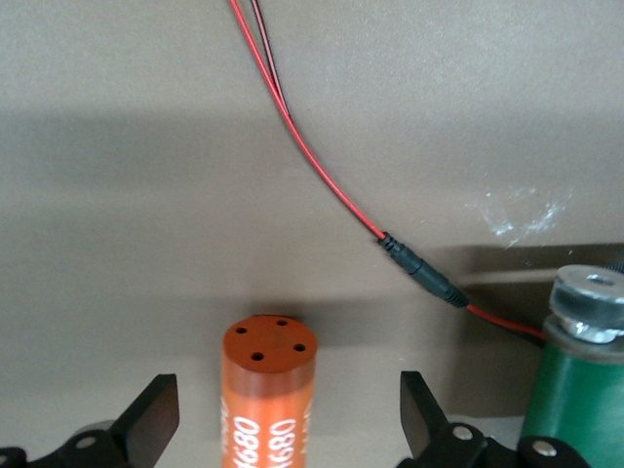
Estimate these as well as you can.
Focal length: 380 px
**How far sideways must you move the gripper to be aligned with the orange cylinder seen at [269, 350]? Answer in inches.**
0.4 in left

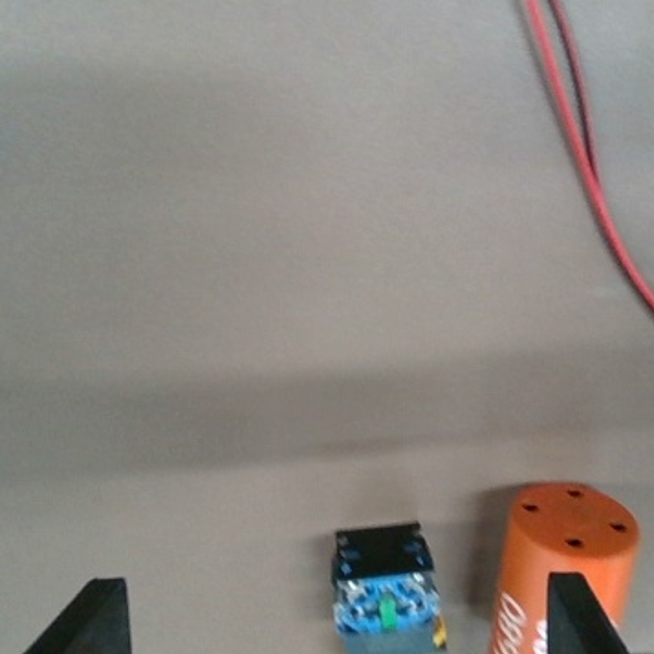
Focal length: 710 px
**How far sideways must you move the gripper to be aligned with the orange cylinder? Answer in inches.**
2.8 in right

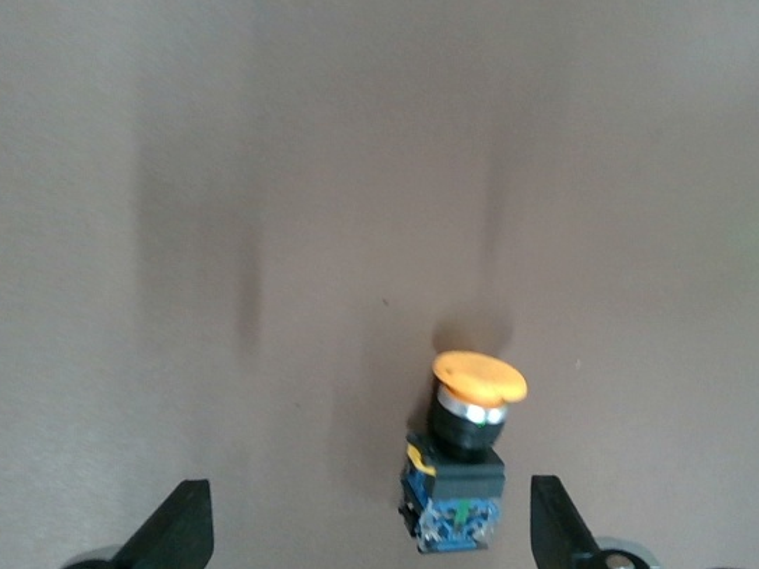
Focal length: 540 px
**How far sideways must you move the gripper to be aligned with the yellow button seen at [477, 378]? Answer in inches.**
1.5 in right

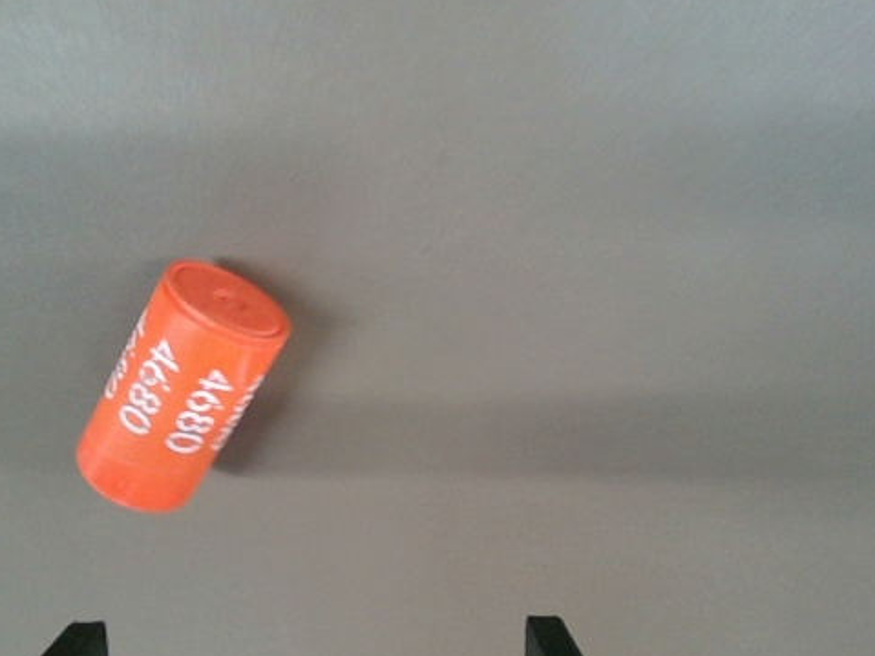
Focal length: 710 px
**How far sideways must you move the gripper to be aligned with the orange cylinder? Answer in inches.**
1.5 in left

